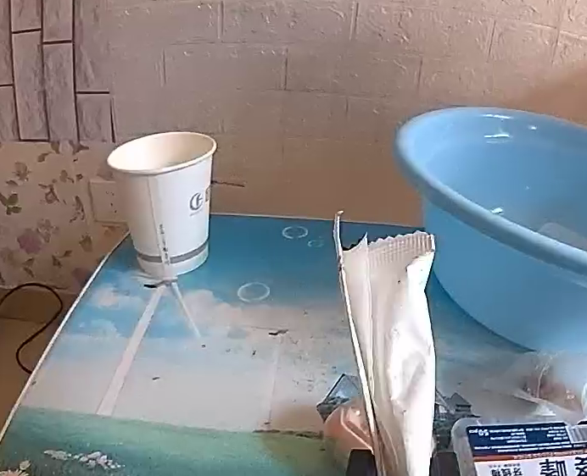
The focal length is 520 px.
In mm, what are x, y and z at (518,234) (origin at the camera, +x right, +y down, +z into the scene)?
(102, -4, 223)

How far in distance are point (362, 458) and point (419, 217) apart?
795 mm

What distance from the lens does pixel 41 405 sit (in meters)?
0.260

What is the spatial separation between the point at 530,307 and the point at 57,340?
0.287 meters

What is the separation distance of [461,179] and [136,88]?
24.68 inches

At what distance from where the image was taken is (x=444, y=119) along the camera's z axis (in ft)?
1.238

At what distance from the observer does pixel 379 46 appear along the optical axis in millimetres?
736

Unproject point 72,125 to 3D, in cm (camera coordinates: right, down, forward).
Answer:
(-40.6, -21.5, 88.1)

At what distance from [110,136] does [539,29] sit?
0.716 metres

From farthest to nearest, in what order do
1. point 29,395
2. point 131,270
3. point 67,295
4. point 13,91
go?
point 67,295 → point 13,91 → point 131,270 → point 29,395

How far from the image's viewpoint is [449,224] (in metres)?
0.287

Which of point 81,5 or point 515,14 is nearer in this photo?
point 515,14

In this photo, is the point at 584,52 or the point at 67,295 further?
the point at 67,295

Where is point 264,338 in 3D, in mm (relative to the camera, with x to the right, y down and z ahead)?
(-18, 59, 306)

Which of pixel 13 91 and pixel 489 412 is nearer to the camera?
pixel 489 412

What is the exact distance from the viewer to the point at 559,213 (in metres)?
0.403

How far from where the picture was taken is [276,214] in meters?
0.914

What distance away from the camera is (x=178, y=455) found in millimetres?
234

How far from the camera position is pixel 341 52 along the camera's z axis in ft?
2.462

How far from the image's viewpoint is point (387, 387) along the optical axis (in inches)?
4.58

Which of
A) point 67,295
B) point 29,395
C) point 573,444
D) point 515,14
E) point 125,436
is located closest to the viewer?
point 573,444

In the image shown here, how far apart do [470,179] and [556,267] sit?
0.626ft

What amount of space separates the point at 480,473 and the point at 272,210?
742 millimetres
